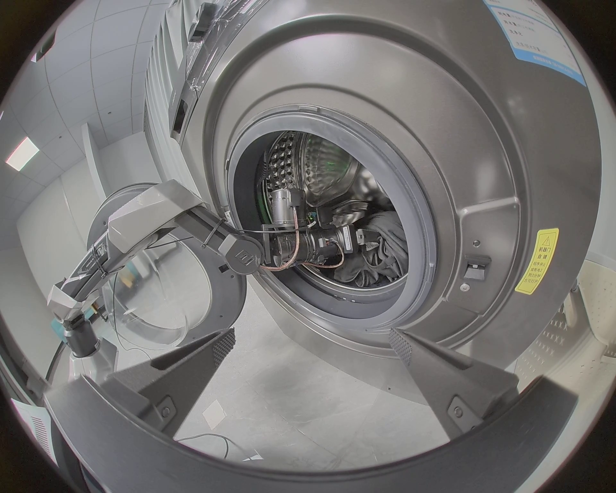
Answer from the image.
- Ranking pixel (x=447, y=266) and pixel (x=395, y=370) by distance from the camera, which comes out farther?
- Pixel (x=395, y=370)
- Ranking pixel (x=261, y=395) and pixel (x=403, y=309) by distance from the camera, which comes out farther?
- Pixel (x=261, y=395)
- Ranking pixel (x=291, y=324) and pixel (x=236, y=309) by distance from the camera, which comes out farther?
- Pixel (x=291, y=324)
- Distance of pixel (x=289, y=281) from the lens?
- Around 0.351 m
